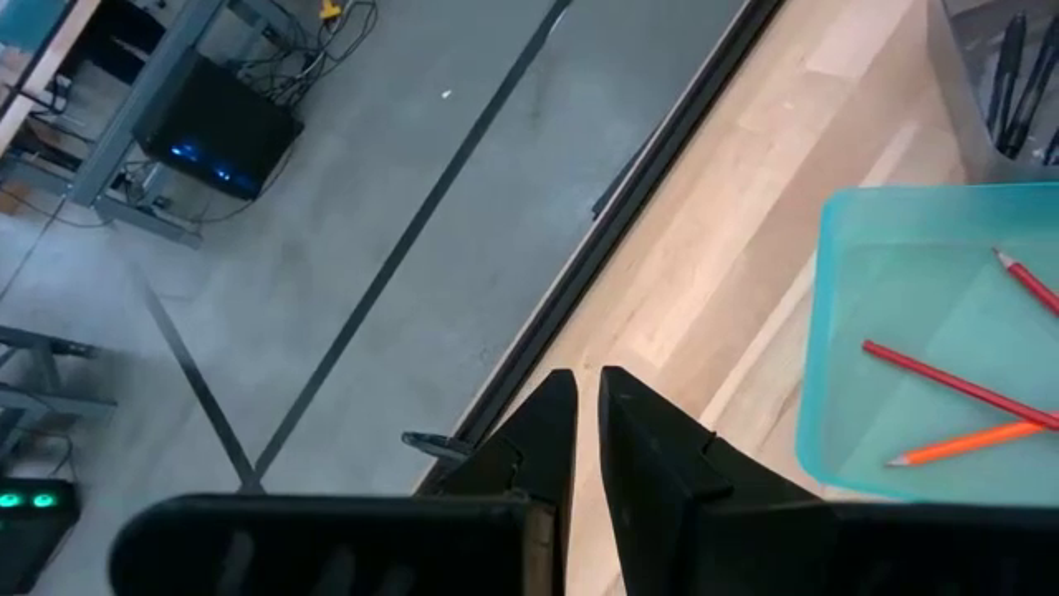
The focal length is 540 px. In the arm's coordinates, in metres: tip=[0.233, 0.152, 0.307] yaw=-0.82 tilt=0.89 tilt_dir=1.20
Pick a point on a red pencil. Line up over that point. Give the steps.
Red pencil: pixel (1031, 414)
Spot straight below the gripper: (773, 503)
Error right in the picture ≈ 0.153 m
Error up in the picture ≈ 0.043 m
Picture right, in the arm's axes = (cos(yaw), sin(yaw)) = (cos(-0.82), sin(-0.82)) = (0.682, -0.731)
Picture up, in the arm's axes = (-sin(yaw), cos(yaw)) = (0.731, 0.682)
Move = error right * picture right + error up * picture up = 0.153 * (0.682, -0.731) + 0.043 * (0.731, 0.682) = (0.136, -0.083) m
New position = tip + move = (0.233, 0.152) + (0.136, -0.083) = (0.369, 0.069) m
Length of the move = sqrt(0.136^2 + (-0.083)^2) = 0.159 m
Lined up to begin with (within 0.02 m)? 0.159 >= 0.02, so no
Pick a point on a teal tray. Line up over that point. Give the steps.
Teal tray: pixel (917, 290)
Spot straight below the gripper: (773, 503)
Error right in the picture ≈ 0.118 m
Error up in the picture ≈ 0.134 m
Picture right, in the arm's axes = (cos(yaw), sin(yaw)) = (cos(-0.82), sin(-0.82)) = (0.682, -0.731)
Picture up, in the arm's axes = (-sin(yaw), cos(yaw)) = (0.731, 0.682)
Move = error right * picture right + error up * picture up = 0.118 * (0.682, -0.731) + 0.134 * (0.731, 0.682) = (0.178, 0.005) m
New position = tip + move = (0.233, 0.152) + (0.178, 0.005) = (0.411, 0.157) m
Length of the move = sqrt(0.178^2 + 0.005^2) = 0.178 m
Lined up to begin with (within 0.02 m)? 0.178 >= 0.02, so no
